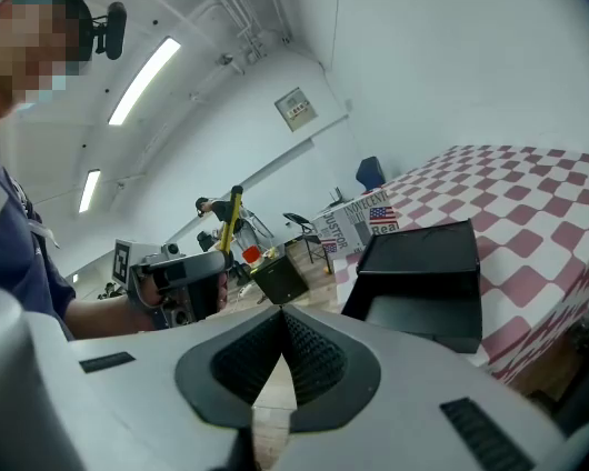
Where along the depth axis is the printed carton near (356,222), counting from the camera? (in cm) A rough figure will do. 51 centimeters
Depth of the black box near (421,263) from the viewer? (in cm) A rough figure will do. 29 centimeters
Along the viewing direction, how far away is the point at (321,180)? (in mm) 2631 millimeters
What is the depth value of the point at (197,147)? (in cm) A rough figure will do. 253 centimeters
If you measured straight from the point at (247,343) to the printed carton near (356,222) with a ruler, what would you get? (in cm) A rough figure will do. 49 centimeters
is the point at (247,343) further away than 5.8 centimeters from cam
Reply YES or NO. YES
